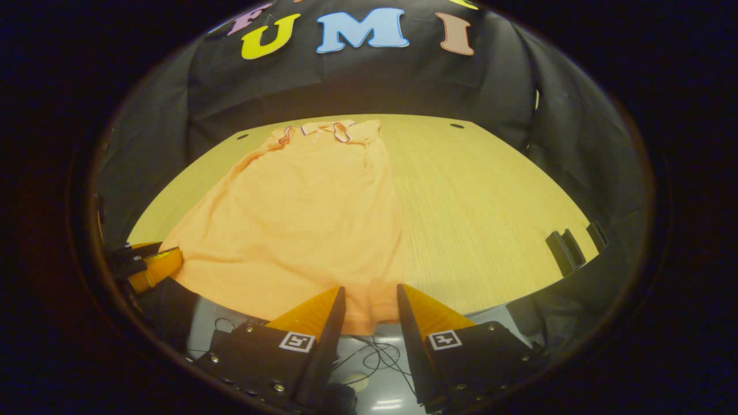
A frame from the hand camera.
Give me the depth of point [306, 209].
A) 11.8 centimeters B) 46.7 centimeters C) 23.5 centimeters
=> C
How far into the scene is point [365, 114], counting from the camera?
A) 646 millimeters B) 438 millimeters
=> A
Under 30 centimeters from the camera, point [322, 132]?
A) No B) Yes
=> A
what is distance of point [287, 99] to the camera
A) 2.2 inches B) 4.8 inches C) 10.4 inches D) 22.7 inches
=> D
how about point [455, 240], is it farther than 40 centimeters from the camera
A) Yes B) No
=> B
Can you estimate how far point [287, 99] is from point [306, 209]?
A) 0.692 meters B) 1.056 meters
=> A
